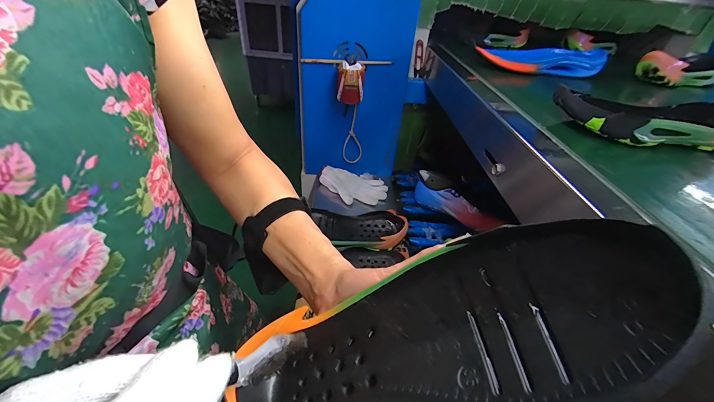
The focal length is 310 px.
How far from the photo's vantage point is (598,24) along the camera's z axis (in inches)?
31.32

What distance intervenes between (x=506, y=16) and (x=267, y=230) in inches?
33.87

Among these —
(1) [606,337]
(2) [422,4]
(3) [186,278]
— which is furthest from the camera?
(2) [422,4]

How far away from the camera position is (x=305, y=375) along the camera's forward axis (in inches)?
8.49

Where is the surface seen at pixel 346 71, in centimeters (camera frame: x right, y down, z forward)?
(-2.4, -30.9, 73.6)

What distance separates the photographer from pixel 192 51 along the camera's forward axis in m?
0.241

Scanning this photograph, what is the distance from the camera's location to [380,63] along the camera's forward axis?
0.793 m

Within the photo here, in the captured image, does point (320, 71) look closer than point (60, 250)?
No

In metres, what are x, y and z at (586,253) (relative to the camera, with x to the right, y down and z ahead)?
(0.107, 0.025, 0.143)

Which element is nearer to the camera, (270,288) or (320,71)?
(270,288)

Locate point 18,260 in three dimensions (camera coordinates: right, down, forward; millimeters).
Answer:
(-136, 24, 123)

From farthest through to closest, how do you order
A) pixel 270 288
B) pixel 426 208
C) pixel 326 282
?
pixel 426 208, pixel 270 288, pixel 326 282

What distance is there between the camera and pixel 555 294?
0.493 ft

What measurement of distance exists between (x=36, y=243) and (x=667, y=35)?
127.3 centimetres

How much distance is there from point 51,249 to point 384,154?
0.862 metres

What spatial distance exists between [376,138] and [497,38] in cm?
43.8

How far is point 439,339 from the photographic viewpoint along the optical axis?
0.175 meters

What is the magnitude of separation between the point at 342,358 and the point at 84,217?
16.4cm

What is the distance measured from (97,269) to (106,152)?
0.195 feet

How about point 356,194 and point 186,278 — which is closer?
point 186,278

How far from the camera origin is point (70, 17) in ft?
0.444

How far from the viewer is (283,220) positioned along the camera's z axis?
30.7 cm

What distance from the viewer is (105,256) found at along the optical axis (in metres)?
0.158
